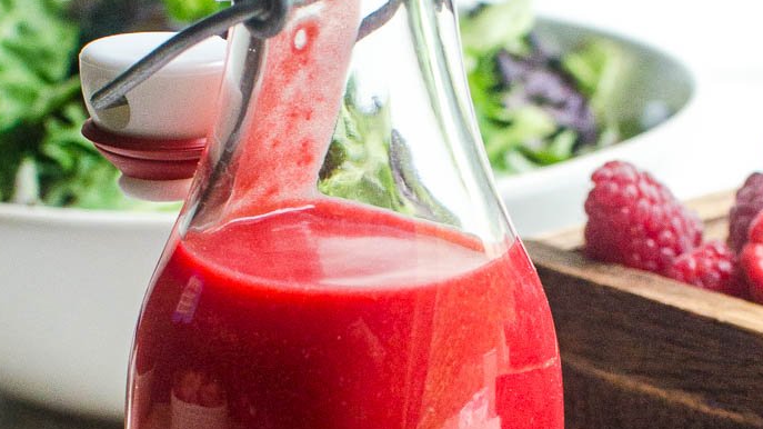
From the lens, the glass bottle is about four hundred twenty-one millimetres away.
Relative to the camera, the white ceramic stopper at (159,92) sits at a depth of four hundred forty-three millimetres.
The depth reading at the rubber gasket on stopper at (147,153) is four hundred forty-nine millimetres.
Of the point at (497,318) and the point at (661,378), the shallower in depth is the point at (497,318).
